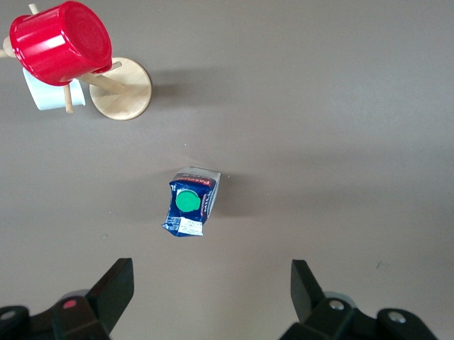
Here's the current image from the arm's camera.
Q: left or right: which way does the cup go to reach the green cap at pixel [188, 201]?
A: right
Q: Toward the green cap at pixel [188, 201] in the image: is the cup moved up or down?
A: down
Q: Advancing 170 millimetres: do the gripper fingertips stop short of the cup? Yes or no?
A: Yes.
